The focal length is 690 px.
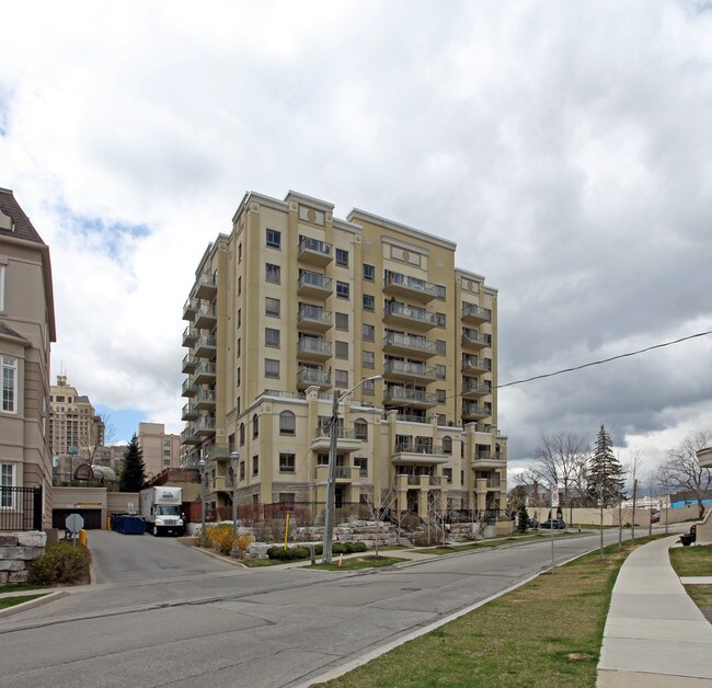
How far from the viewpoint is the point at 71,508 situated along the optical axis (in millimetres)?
64625

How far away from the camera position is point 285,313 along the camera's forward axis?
178 feet

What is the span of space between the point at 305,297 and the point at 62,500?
30984 mm

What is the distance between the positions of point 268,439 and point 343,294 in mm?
15319

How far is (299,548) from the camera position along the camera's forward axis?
3197 centimetres

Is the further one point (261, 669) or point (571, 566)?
point (571, 566)

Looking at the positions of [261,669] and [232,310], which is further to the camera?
[232,310]

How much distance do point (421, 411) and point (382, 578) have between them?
131 feet

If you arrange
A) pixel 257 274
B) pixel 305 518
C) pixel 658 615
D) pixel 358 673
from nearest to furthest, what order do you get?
pixel 358 673, pixel 658 615, pixel 305 518, pixel 257 274

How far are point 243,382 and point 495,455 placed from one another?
26.1 m

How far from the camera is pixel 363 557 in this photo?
3228 cm

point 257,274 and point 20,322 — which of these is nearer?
point 20,322

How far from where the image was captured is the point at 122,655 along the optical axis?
32.6 feet

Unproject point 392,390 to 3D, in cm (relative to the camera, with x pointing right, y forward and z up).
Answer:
(317, 5956, -402)

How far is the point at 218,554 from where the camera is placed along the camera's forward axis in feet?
110

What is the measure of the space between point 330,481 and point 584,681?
2253 centimetres

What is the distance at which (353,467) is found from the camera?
49.8 meters

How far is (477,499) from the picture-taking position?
6294 cm

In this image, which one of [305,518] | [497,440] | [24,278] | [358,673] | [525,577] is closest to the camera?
[358,673]

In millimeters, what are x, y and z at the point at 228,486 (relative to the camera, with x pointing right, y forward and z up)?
(-10287, 55594, -11523)

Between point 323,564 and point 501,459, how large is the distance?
40.9 m

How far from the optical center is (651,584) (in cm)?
1636

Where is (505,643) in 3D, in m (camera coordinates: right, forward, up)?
(2.07, 9.54, -4.14)
